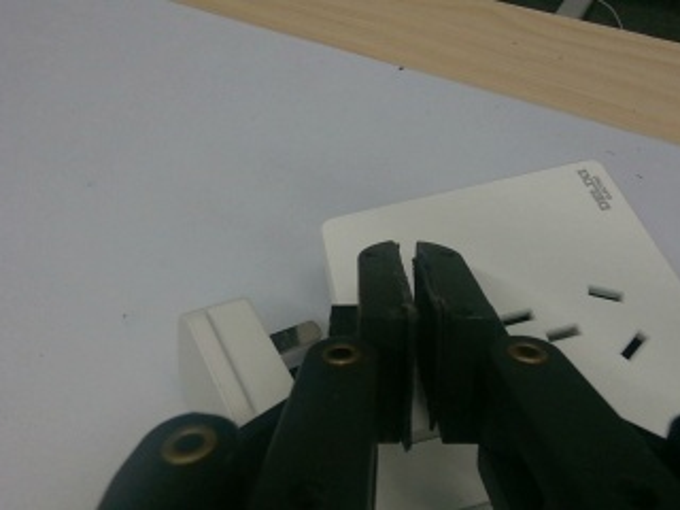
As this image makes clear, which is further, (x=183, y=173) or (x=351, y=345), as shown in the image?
(x=183, y=173)

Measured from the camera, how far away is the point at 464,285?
0.08m

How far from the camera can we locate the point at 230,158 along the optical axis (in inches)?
7.16

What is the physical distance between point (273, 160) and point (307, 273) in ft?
0.17

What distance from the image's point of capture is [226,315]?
108 millimetres

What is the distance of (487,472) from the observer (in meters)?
0.07

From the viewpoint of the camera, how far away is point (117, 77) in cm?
21.8

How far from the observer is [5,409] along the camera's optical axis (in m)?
0.14

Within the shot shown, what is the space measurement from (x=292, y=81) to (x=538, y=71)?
11.9 cm

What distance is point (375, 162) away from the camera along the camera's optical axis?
172mm

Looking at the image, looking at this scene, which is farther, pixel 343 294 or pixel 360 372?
pixel 343 294

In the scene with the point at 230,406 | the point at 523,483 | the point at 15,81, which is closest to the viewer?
the point at 523,483

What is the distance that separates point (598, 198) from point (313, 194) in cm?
9.2

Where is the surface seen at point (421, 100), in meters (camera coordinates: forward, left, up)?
(0.186, -0.033, 0.063)

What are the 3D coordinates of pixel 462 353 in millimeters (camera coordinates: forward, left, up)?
(72, -19, -16)

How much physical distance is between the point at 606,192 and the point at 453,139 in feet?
0.21

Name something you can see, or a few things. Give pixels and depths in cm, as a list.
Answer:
- small white plug (224, 355): 10.2 cm
- white power strip (553, 264): 11.4 cm

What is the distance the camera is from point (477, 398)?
0.07 m
